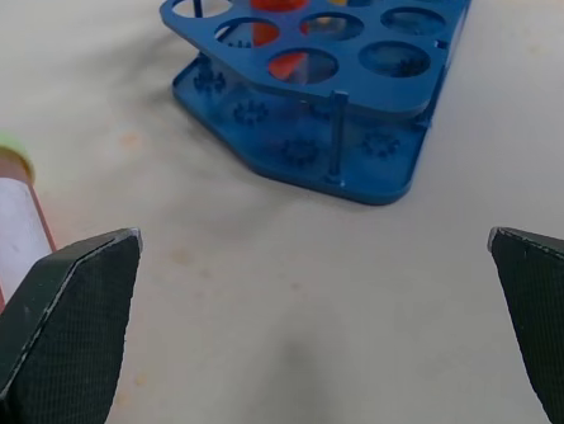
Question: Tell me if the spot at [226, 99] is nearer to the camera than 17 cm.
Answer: no

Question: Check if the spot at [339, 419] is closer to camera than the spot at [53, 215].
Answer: yes

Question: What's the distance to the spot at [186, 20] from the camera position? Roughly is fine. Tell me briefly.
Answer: About 22 cm from the camera.

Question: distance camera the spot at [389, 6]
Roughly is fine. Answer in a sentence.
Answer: It's roughly 23 cm from the lens.

